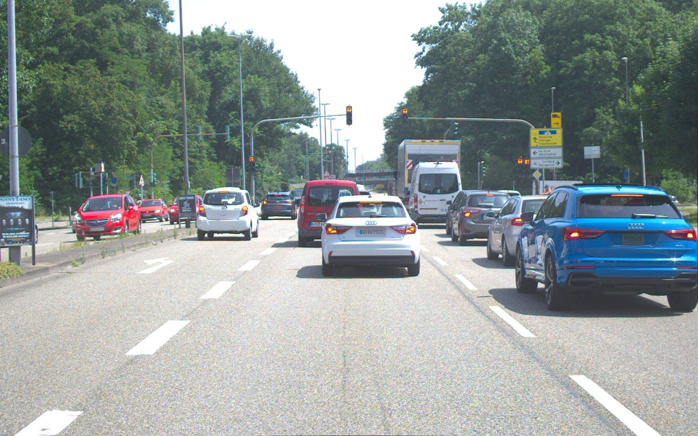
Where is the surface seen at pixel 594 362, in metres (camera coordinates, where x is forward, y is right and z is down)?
(11.12, 2.22, 1.32)

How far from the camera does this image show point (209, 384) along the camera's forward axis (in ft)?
32.4

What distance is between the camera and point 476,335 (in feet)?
43.4

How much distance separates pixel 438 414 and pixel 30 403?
2.92 metres

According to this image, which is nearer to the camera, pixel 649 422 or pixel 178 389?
pixel 649 422

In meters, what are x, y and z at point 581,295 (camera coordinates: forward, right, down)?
(15.25, 2.87, 0.99)

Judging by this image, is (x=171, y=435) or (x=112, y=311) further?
(x=112, y=311)

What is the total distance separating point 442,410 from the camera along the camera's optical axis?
8814mm

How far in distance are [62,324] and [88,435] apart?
21.6 feet

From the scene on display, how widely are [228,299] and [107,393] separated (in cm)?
816

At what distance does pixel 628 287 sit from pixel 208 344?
5237 millimetres

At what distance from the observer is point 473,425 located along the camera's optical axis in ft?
27.1

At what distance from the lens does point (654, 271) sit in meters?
14.7

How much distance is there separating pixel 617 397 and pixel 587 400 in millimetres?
295

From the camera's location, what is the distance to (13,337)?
1299cm

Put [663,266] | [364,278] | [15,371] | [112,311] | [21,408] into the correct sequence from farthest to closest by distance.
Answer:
1. [364,278]
2. [112,311]
3. [663,266]
4. [15,371]
5. [21,408]

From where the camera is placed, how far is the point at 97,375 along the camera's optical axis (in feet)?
33.5

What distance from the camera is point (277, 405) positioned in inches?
353

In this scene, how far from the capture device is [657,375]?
10.4 meters

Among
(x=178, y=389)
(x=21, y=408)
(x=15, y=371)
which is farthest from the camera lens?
(x=15, y=371)

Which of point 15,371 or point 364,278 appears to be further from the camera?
point 364,278

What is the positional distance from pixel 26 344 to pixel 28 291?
256 inches

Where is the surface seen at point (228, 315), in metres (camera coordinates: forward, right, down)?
(15.21, -1.45, 1.23)
